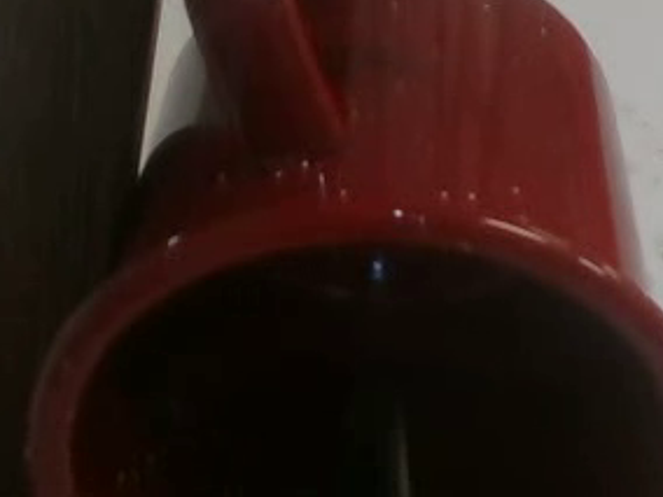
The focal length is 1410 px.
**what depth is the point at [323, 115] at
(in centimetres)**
Approx. 19.6 centimetres.

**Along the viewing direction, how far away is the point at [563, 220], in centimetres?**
Approx. 19.2 centimetres.

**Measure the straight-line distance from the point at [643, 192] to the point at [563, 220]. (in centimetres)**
Approx. 21.5 centimetres.

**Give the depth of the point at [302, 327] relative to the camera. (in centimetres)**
Approx. 25.9 centimetres.

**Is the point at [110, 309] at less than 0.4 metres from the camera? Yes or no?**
Yes.

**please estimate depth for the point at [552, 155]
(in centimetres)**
Approx. 20.5 centimetres.

